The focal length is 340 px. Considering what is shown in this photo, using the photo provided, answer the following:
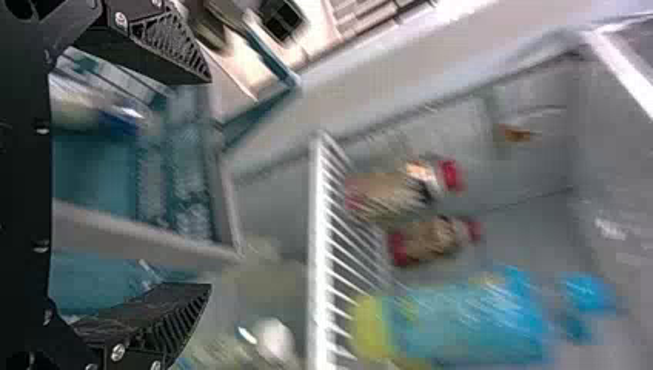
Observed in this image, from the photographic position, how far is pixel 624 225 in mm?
371

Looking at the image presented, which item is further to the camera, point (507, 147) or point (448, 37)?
point (507, 147)

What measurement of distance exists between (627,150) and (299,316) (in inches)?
18.26

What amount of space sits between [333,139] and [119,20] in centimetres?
32.7

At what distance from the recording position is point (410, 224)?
49.2 centimetres

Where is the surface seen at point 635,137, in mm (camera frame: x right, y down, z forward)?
(253, -38, 277)

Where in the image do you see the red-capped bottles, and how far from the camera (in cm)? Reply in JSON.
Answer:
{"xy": [390, 191], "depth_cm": 36.1}

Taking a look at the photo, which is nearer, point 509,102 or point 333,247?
point 333,247

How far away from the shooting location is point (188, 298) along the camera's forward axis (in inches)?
6.03

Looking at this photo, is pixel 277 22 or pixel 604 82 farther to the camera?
pixel 277 22

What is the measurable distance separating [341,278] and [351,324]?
44 mm

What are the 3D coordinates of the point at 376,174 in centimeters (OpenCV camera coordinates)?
(5.0, -1.0, 37.6)

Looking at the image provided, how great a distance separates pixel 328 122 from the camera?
0.41 meters

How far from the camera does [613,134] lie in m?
0.31

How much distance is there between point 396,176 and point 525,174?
0.871 ft

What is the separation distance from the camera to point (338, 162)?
0.43m

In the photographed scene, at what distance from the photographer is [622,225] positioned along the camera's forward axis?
37.4 centimetres

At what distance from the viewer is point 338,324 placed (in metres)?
0.30
